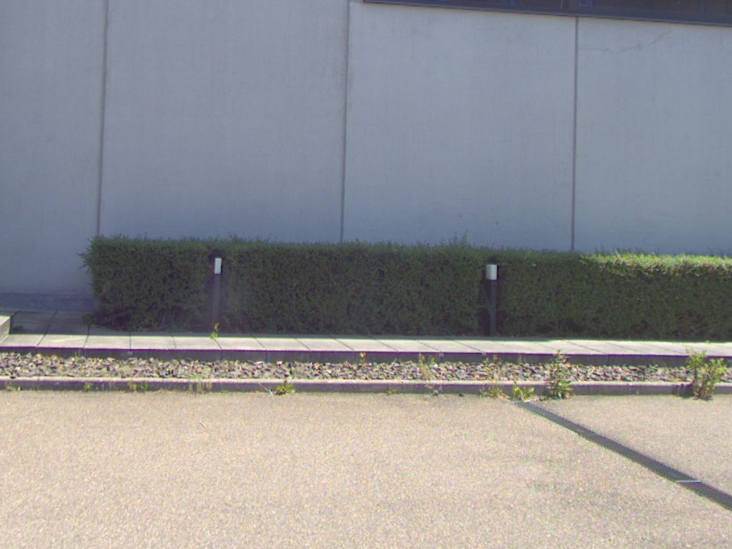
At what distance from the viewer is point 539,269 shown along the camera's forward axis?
29.4ft

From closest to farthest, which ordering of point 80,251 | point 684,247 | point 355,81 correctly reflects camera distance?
point 80,251 → point 355,81 → point 684,247

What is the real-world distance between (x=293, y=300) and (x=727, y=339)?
177 inches

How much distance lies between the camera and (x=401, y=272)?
8549 millimetres

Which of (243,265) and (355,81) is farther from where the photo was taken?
(355,81)

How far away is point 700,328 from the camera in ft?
31.6

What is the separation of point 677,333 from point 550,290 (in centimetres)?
154

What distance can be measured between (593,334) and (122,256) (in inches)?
194

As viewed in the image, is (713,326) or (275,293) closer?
(275,293)

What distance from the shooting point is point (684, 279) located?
9.45 meters

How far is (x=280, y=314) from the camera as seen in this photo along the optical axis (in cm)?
823

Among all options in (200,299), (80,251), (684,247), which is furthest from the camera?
(684,247)

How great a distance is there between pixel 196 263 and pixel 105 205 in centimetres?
165

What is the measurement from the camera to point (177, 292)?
25.8ft

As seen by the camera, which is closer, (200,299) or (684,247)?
(200,299)

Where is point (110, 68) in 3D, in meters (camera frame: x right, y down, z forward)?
(-2.90, -2.26, 8.67)

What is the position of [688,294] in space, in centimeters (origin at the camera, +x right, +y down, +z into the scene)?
(335, 16, 948)

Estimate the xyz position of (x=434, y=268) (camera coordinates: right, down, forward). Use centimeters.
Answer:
(67, -7, 872)

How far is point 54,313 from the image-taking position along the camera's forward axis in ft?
27.2

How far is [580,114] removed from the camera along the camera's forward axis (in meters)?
10.4

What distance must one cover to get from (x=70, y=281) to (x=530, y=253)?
197 inches

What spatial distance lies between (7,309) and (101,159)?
193cm

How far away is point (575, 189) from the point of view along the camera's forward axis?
10427 mm
